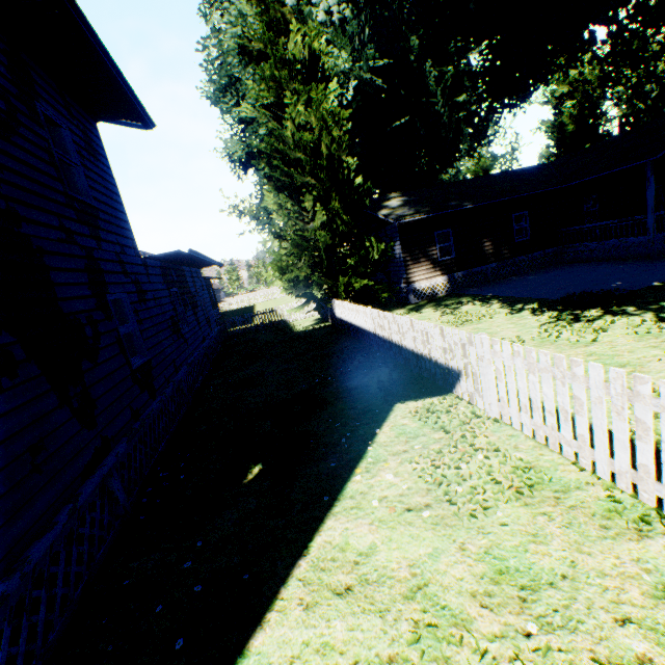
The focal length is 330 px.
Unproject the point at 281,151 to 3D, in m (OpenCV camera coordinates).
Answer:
(-2.27, -8.01, 14.69)

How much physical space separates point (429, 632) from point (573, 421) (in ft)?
12.8

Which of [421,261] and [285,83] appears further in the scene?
[421,261]

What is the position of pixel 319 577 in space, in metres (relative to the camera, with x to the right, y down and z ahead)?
(-0.14, 2.62, 3.55)

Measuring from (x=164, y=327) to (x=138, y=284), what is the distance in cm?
159

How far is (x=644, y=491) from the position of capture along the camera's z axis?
3.42 meters

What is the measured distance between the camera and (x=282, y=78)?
1403 centimetres

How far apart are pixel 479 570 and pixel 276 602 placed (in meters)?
2.05

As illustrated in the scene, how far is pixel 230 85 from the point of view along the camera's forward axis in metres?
39.9

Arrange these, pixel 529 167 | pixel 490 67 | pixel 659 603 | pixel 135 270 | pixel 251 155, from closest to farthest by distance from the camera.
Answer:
pixel 659 603, pixel 135 270, pixel 490 67, pixel 529 167, pixel 251 155

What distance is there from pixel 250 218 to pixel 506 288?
1782 inches

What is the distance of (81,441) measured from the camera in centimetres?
465

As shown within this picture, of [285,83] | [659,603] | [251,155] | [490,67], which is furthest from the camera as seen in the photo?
[251,155]

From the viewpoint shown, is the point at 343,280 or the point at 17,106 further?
the point at 343,280

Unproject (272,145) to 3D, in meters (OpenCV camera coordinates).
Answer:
(-2.61, -8.15, 14.52)

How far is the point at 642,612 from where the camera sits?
262 centimetres

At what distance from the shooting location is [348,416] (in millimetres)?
7051

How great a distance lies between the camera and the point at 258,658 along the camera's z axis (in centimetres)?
293

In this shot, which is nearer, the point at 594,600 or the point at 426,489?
the point at 594,600

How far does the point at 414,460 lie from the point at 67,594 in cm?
480

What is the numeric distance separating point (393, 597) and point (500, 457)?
2.50 m

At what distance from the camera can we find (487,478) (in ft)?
14.4

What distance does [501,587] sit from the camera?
3.04 metres
